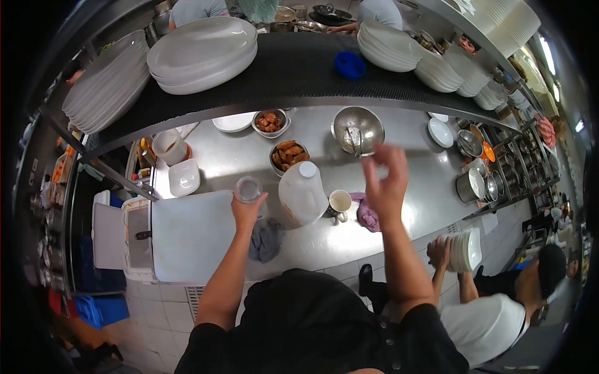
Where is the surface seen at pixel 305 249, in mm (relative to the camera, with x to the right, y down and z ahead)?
(-5, 221, 687)

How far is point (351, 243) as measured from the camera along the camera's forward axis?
2.430ft

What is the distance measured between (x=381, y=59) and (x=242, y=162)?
66.4 centimetres

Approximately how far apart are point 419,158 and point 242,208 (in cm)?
98.6

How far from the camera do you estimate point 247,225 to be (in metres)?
0.504

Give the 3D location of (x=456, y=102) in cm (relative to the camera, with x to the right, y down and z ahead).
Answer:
(48.2, -28.0, 42.7)

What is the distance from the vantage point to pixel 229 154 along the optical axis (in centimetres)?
79.0

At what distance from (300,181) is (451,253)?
0.627m

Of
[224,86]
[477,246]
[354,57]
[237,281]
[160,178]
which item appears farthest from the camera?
[160,178]

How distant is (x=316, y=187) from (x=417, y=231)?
62.2cm

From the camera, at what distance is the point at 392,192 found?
297mm

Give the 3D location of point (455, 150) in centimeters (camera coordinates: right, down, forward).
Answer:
(110.5, -28.8, 108.5)

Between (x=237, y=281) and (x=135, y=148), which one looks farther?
(x=135, y=148)

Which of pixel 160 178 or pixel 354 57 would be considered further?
pixel 160 178

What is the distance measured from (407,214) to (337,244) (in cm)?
38.6

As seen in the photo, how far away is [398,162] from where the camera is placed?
29.3 centimetres

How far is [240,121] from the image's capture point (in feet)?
2.664

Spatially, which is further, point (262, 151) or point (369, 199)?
point (262, 151)

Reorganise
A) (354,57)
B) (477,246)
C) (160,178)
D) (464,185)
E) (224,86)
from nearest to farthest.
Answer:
(224,86) → (354,57) → (477,246) → (160,178) → (464,185)

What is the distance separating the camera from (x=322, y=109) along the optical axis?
1.031 meters

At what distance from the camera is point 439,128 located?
1.024 m

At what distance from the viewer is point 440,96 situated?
1.354ft

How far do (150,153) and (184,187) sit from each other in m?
0.277
